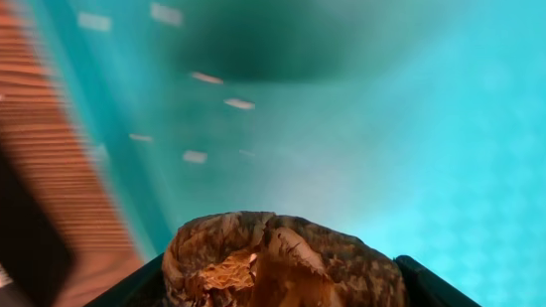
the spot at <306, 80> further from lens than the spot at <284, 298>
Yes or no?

yes

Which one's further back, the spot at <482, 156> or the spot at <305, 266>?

the spot at <482, 156>

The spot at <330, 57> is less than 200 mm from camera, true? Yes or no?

yes

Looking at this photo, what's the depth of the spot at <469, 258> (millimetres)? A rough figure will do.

179 mm

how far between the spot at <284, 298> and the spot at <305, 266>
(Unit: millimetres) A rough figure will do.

8 mm

